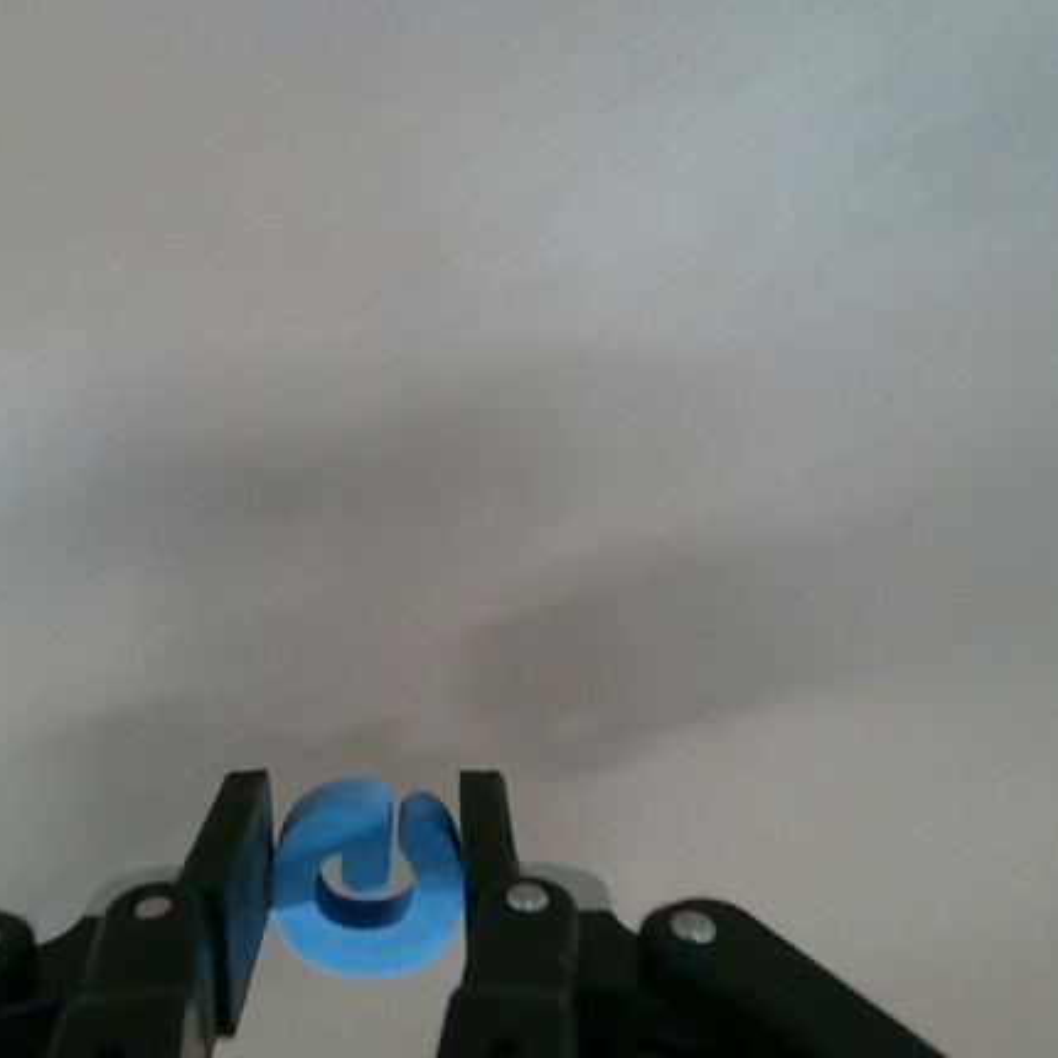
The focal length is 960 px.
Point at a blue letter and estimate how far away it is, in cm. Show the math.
Location: (357, 882)
Edges: (366, 778), (366, 978)
Span in pixels = 978 − 778 = 200 px
Physical span ≈ 3.1 cm
Distance = focal length × physical span / span in pixels = 960 × 3.1 / 200 = 14.9 cm
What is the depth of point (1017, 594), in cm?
19.2
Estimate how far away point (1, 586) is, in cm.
21.2
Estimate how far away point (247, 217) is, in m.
0.195
